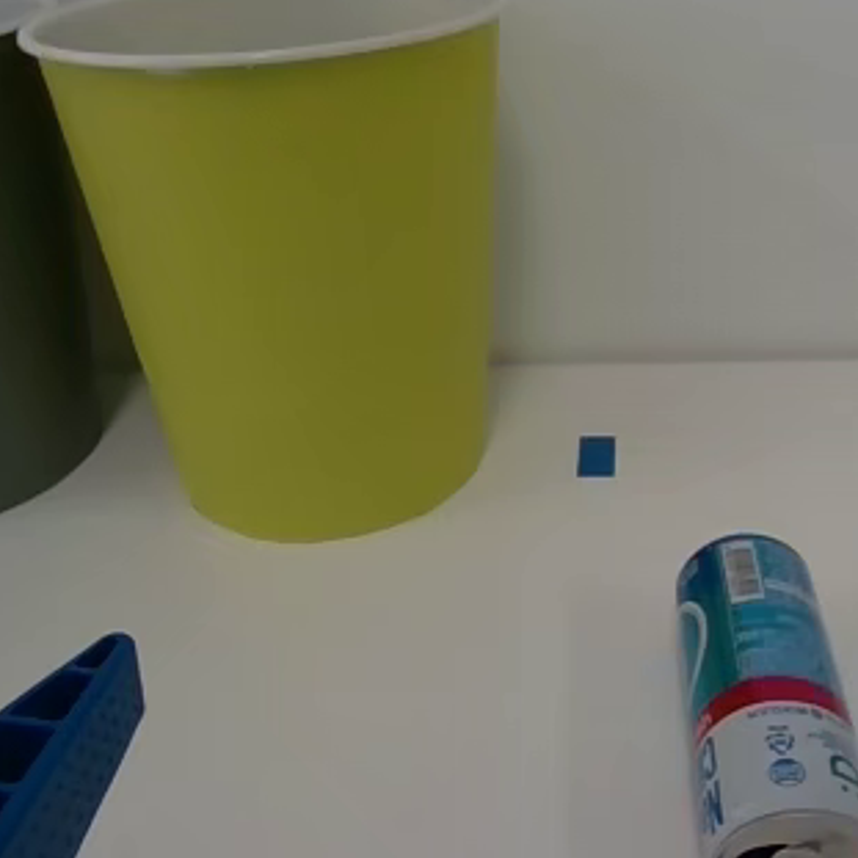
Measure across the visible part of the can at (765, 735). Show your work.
Real size ~ 5.0 cm
Edge pixels: (693, 756), (847, 713)
Size in the image = sqrt((847 - 693)**2 + (756 - 713)**2) = 160 px
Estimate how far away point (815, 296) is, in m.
0.635
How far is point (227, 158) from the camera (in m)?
0.399
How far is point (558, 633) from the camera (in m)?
0.441
